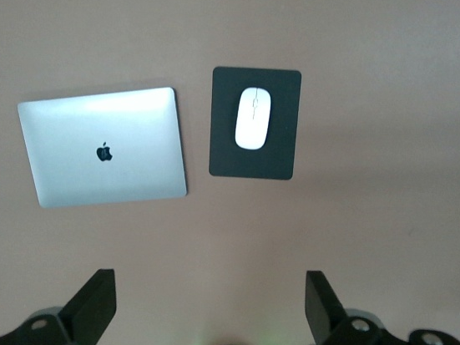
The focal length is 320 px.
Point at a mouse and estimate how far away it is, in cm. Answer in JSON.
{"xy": [255, 103], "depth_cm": 58.8}
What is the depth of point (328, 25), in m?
0.580
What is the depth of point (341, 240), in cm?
66.6
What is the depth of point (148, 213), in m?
0.663
